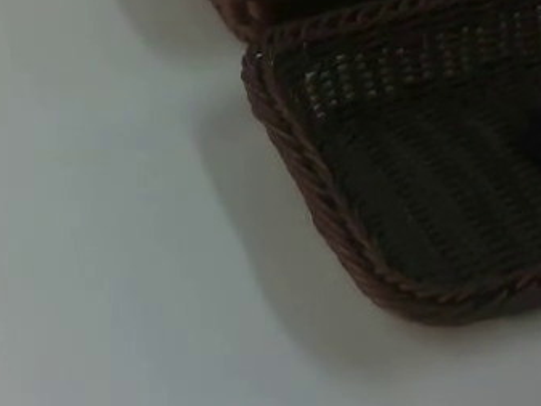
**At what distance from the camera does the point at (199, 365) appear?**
Maybe 17.7 inches.

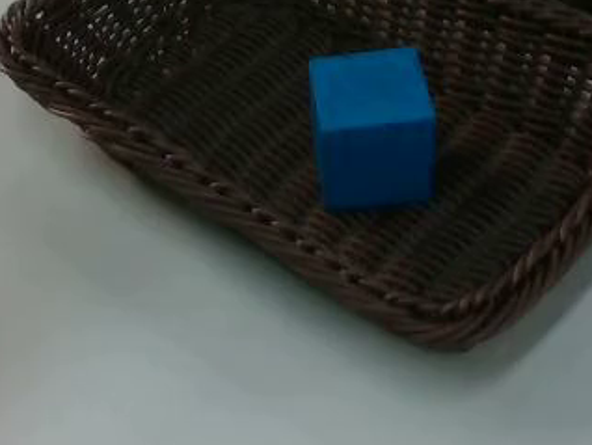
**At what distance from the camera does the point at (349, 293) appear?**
Maybe 16.8 inches.

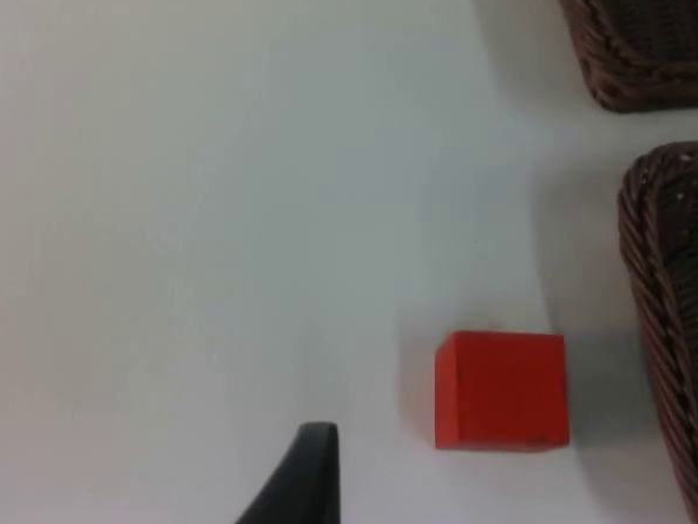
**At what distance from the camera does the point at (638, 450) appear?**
Maybe 13.9 inches.

